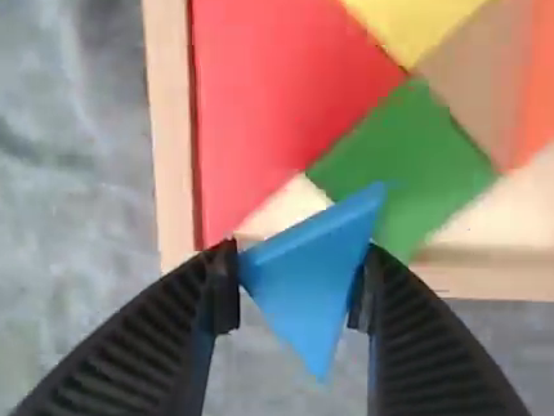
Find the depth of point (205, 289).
The depth is 0.110m.
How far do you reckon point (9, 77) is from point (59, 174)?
Looks like 0.028m.
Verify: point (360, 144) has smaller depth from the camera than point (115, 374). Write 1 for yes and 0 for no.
0
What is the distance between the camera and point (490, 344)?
Estimated at 0.170m.
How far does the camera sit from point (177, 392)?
Roughly 0.088m from the viewpoint.
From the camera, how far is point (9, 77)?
I'd say 0.150m.
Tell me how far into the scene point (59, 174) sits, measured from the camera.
About 0.158m.
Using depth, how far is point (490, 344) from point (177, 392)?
Approximately 0.112m.
